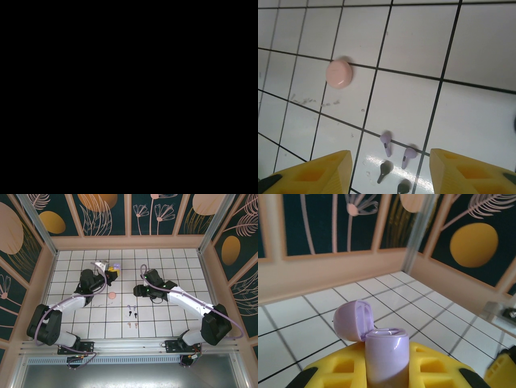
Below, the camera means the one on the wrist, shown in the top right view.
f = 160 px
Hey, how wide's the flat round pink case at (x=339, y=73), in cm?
I'd estimate 4.8cm.

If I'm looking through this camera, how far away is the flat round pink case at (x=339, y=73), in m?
Roughly 0.260m from the viewpoint.

